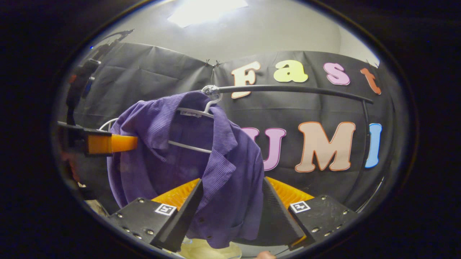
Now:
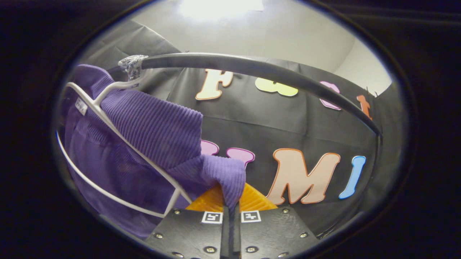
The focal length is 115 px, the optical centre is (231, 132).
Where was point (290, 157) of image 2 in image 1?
[311, 128]
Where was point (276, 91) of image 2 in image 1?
[291, 80]
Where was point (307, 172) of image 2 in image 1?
[329, 140]
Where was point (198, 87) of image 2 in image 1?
[231, 89]
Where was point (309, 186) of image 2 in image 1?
[333, 153]
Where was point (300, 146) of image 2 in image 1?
[319, 119]
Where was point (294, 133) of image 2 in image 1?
[312, 110]
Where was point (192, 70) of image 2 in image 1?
[219, 74]
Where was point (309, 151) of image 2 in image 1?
[327, 123]
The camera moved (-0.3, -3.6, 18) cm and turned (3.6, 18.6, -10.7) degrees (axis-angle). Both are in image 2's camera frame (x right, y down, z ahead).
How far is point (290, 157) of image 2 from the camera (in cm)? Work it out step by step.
Match in image 1: (311, 128)
Lens distortion: too large to triangulate
Depth ≈ 38.1 cm
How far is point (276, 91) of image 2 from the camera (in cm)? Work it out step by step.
Match in image 1: (291, 80)
Lens distortion: too large to triangulate
Depth ≈ 53.8 cm
